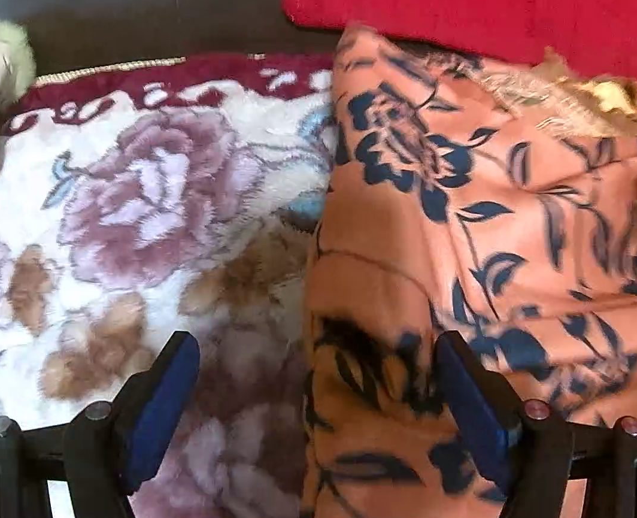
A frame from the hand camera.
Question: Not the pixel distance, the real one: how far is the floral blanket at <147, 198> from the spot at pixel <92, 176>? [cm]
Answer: 6.0

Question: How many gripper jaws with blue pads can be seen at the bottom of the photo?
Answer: Two gripper jaws with blue pads can be seen.

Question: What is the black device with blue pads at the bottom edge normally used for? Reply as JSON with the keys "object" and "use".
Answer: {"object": "gripper", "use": "grasping and holding objects"}

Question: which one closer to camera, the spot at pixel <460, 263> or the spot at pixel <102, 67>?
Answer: spot at pixel <460, 263>

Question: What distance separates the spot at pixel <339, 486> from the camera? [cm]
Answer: 10.0

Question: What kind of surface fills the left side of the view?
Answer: The left side is filled by a fuzzy, plush white fabric with a pattern of purple and brown flowers.

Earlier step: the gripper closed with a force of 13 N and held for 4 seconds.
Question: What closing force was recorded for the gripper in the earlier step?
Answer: The gripper closed with a force of 13 N.

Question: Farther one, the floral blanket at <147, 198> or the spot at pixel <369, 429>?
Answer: floral blanket at <147, 198>

